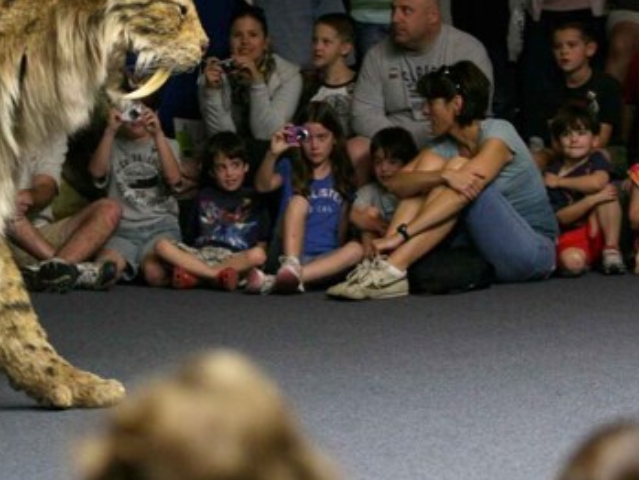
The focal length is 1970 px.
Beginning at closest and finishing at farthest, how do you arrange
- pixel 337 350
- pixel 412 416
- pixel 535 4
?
pixel 412 416 → pixel 337 350 → pixel 535 4

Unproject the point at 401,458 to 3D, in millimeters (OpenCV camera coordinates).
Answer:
(203, 543, 4933)

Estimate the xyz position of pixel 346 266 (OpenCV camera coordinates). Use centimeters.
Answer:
(11, 11, 818)

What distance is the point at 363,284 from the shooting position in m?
7.79

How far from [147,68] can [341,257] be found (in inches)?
109

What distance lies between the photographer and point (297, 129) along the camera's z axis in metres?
8.45

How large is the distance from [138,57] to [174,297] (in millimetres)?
2660

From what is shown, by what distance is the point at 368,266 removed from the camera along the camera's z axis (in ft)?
25.8

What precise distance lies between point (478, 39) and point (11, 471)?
5541 millimetres

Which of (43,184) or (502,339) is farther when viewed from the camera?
(43,184)

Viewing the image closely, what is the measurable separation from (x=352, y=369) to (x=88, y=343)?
1.10 metres

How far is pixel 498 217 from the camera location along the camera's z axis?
800 cm

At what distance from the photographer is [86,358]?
6.52 m

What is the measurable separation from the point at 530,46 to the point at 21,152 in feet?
16.1

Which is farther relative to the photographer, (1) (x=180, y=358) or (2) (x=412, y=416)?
(1) (x=180, y=358)

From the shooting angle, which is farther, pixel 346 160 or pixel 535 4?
pixel 535 4

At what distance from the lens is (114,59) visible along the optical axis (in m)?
5.44

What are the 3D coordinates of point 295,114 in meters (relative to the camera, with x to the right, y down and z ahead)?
(-0.11, -0.57, 8.98)

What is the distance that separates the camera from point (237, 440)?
5.02 feet

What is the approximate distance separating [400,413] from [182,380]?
12.9ft

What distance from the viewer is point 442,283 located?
789 centimetres

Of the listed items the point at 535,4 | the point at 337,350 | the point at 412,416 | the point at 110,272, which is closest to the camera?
the point at 412,416

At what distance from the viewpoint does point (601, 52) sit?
10.0 m
